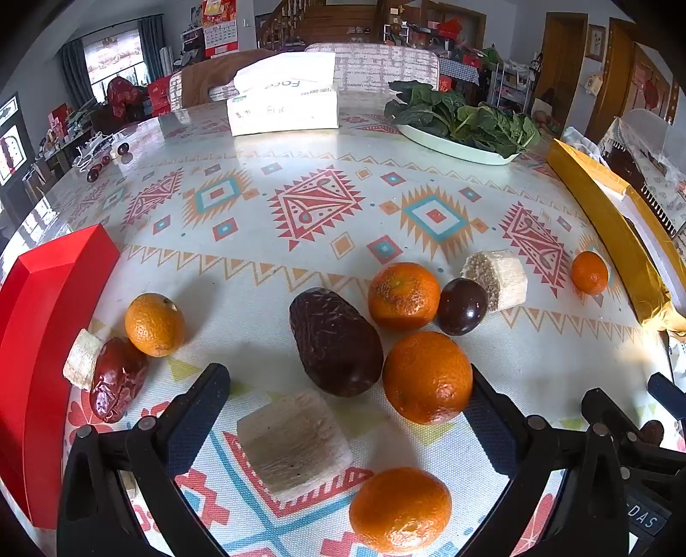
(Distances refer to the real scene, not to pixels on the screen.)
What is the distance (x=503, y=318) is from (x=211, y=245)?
0.195 metres

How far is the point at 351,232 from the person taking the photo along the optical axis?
172 millimetres

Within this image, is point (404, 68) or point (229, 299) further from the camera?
point (404, 68)

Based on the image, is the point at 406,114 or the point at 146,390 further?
the point at 406,114

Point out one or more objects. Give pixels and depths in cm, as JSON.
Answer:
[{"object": "patterned tablecloth", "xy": [300, 142], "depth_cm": 26.6}]

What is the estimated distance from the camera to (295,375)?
11.6 centimetres

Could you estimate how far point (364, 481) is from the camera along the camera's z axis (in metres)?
0.087

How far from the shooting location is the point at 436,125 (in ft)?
0.801

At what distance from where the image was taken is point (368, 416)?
105 millimetres

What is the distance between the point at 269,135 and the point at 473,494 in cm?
38.3

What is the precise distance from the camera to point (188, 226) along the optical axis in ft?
0.595

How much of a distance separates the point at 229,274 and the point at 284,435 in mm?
110

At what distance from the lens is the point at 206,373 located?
0.095 metres

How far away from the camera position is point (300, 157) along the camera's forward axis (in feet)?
0.786

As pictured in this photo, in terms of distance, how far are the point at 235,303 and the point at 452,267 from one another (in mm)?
131

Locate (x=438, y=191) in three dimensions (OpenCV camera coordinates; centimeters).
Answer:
(8.3, -8.4, 20.5)

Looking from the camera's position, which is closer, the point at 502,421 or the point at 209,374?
the point at 502,421

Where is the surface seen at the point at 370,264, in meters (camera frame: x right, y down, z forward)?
(0.017, -0.015, 0.156)
